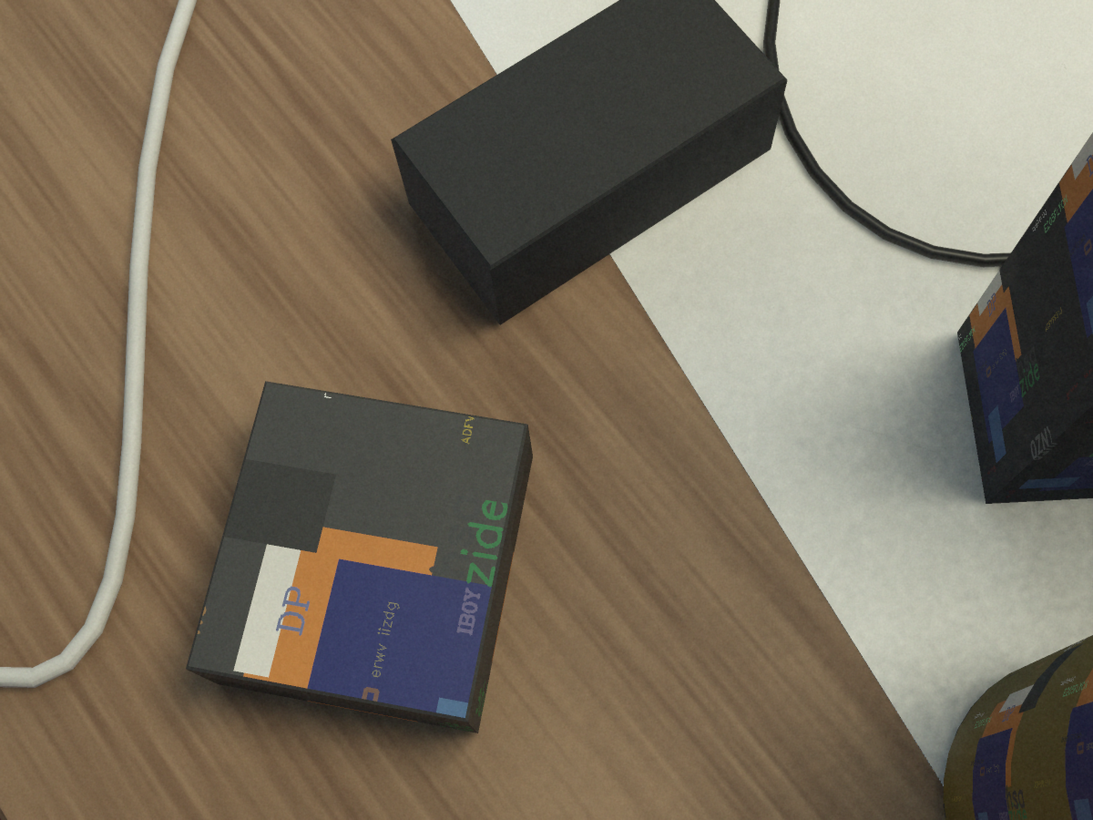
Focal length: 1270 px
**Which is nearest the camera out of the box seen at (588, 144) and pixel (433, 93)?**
box seen at (588, 144)

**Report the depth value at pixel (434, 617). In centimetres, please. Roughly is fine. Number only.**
32

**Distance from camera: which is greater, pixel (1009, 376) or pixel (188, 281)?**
pixel (188, 281)

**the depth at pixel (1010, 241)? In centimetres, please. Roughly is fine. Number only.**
39

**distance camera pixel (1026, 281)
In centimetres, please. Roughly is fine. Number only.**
32

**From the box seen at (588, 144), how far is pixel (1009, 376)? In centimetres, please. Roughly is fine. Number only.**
13

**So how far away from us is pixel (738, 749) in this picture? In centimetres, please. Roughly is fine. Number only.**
34

